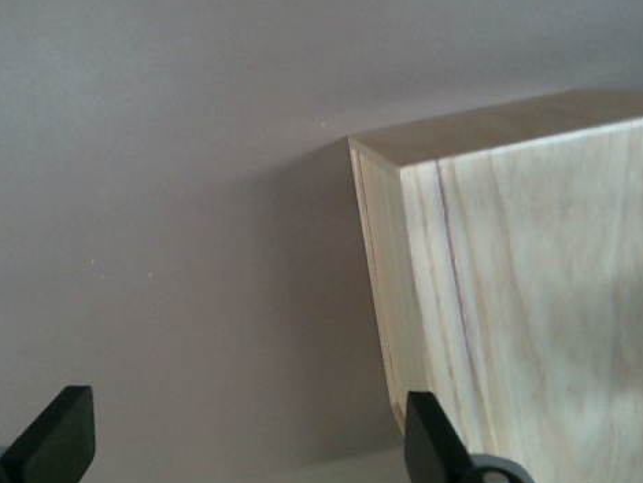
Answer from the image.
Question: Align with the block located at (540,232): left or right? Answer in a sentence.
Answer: In the photo, the block located at (540,232) is found to the right of the gripper.

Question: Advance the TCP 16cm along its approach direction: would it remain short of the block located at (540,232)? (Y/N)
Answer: Y

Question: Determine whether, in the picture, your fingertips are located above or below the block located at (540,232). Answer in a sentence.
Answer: The fingertips appear below the block located at (540,232) in the picture.

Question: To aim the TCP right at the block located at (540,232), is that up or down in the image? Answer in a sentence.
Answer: For the jaws to point directly at the block located at (540,232), the camera frame direction is up.

